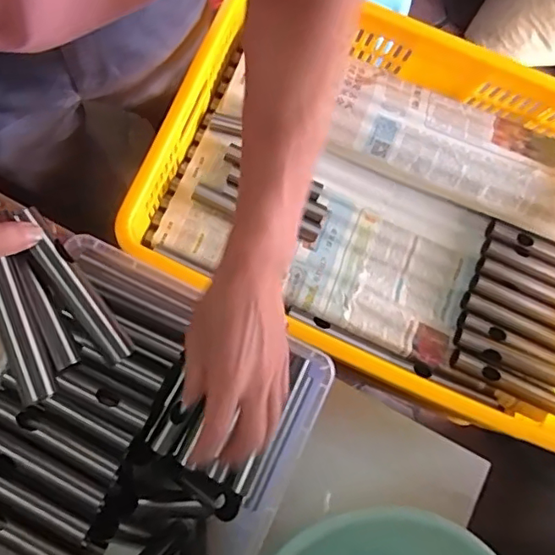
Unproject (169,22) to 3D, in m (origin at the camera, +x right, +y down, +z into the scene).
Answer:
(-0.119, -0.282, 0.566)

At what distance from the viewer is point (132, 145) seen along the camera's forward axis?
1.31 meters

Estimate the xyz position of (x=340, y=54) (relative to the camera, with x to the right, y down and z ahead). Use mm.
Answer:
(44, -158, 375)

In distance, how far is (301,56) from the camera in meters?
0.37

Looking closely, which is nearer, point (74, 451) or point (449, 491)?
point (74, 451)

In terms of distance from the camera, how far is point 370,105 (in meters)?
0.73

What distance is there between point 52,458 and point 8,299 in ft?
0.67

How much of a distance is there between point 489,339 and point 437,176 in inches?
8.60

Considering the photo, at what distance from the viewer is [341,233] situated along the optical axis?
0.74m

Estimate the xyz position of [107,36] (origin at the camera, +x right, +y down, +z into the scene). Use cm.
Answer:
(-16.8, -24.0, 50.5)

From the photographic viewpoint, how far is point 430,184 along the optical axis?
2.461ft

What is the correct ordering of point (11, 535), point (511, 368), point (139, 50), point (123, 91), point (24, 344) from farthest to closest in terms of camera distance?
1. point (511, 368)
2. point (123, 91)
3. point (139, 50)
4. point (11, 535)
5. point (24, 344)

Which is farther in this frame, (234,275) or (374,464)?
(374,464)

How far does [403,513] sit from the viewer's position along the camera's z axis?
62.3 cm

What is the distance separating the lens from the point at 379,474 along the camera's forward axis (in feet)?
2.40

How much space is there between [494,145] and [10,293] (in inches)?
25.04

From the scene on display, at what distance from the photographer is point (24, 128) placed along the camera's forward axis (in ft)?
2.08

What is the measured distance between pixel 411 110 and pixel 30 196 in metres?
0.57

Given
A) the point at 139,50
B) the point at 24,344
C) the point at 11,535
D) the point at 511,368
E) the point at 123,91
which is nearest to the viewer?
the point at 24,344

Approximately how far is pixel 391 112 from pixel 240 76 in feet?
0.69

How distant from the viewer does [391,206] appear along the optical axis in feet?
2.46

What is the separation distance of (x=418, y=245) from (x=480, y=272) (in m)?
0.09

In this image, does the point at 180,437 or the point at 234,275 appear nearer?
the point at 234,275
